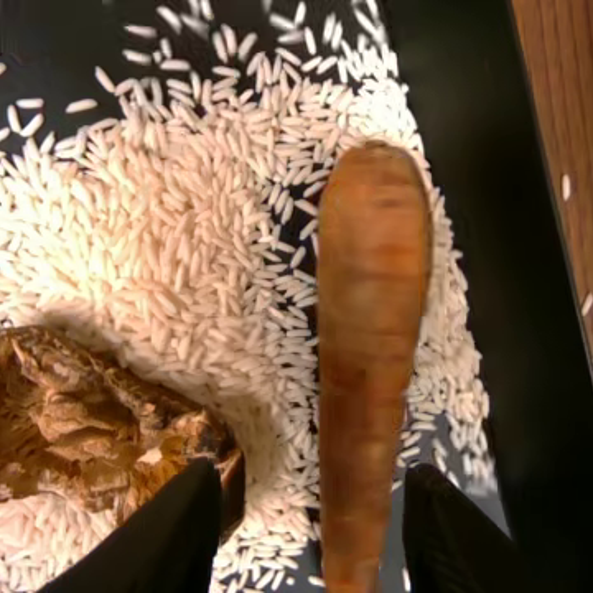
How far am I from the carrot at x=373, y=264, measured at the fingertips? Round it.

Something like 5 centimeters.

